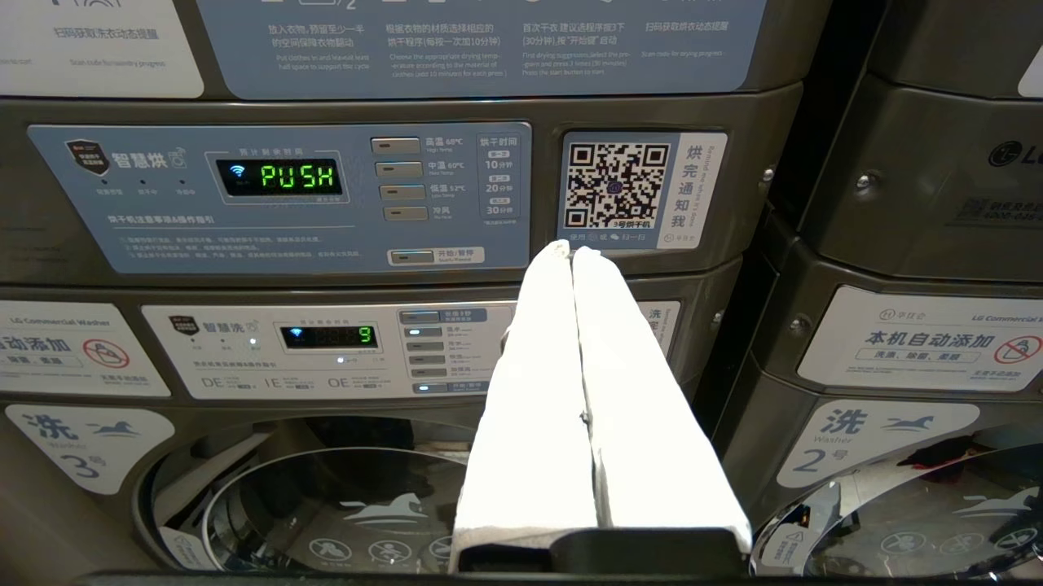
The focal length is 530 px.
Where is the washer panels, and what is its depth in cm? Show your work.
Position in the image: (278, 192)
Edges: (71, 201), (529, 198)
Apparent span = √((529 − 71)² + (201 − 198)²) = 458 px
True span ≈ 28.9 cm
Distance from the camera = focal length × true span ÷ apparent span = 530 × 28.9 ÷ 458 = 33.4 cm
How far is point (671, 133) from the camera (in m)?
0.321
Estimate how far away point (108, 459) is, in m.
0.552
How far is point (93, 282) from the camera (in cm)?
37.9
